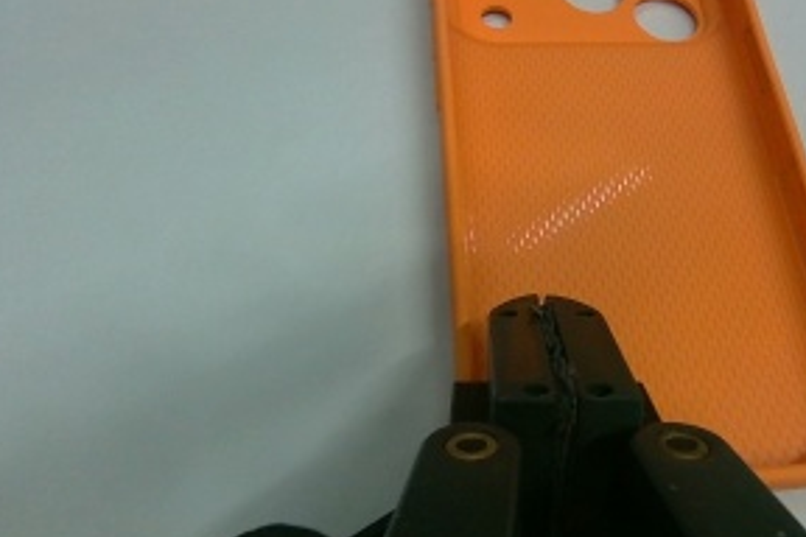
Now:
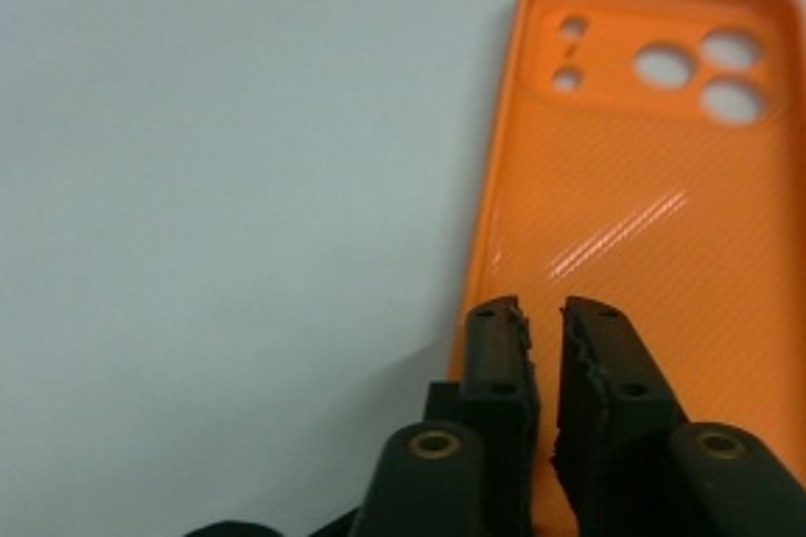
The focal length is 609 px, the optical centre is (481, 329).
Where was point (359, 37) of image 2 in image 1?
[172, 95]
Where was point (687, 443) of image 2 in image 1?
on the gripper
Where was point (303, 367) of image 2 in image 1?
out of view
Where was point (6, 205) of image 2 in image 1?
out of view
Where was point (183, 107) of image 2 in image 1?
out of view
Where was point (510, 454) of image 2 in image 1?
on the gripper
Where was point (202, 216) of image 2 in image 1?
out of view
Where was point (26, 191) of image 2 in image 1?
out of view
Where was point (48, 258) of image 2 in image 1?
out of view
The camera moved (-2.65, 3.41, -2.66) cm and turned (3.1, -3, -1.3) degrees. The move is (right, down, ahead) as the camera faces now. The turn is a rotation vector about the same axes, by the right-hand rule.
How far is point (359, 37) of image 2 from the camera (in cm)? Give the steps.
Same point in image 1: (172, 95)
Lens distortion: small
Corrected for the turn = (172, 95) rotated by (-3.1, 3, 1.3) degrees = (221, 131)
Parallax in x = 221 − 359 = -138 px
Pixels from centre = 221 − 481 = -260 px
Depth = (focal length × move right − pixels from centre × move ahead) ÷ parallax = (609 × (-2.65) − (-260) × (-2.66)) ÷ (-138) = (-1613.85 − 691.6) ÷ (-138) = -2305.45 ÷ (-138) = 16.7 cm
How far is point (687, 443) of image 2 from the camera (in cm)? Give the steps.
Same point in image 1: it moves with the camera, so can't triangulate
Depth ≈ 6.2 cm
